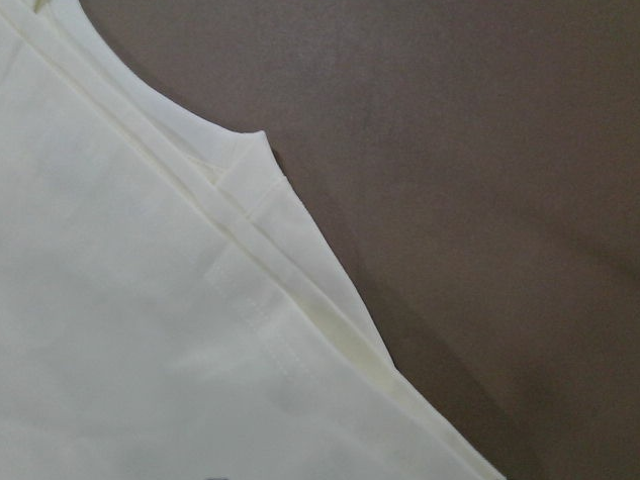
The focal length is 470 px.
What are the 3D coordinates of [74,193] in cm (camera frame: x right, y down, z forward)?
(-11.9, -2.3, 22.6)

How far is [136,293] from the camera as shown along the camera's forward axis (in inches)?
8.24

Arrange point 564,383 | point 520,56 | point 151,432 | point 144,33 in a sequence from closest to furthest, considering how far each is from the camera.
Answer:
1. point 564,383
2. point 520,56
3. point 151,432
4. point 144,33

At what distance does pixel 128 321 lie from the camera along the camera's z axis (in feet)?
0.684

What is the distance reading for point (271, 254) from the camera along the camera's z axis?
0.194 metres

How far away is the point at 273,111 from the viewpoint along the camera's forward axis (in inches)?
8.01

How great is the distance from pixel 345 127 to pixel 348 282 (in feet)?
0.210

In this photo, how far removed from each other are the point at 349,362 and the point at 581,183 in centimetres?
10.6

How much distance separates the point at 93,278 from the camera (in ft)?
0.711

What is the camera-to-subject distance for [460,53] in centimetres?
18.5

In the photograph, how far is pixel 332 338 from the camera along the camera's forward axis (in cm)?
18.2

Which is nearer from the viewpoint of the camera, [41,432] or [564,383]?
[564,383]

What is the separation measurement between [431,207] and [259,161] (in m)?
0.075

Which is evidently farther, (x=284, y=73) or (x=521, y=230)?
(x=284, y=73)

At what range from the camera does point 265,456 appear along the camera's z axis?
183 millimetres

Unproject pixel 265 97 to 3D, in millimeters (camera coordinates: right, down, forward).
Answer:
(-24, -63, 206)

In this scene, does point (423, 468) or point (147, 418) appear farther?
point (147, 418)

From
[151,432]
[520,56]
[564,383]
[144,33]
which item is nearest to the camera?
[564,383]

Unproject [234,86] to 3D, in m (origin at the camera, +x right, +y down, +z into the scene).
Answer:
(-0.039, -0.070, 0.211)

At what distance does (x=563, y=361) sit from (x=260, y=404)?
0.369 ft

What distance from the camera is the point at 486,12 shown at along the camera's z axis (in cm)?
18.4

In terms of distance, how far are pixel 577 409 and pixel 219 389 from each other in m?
0.132

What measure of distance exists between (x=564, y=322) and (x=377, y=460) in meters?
0.082
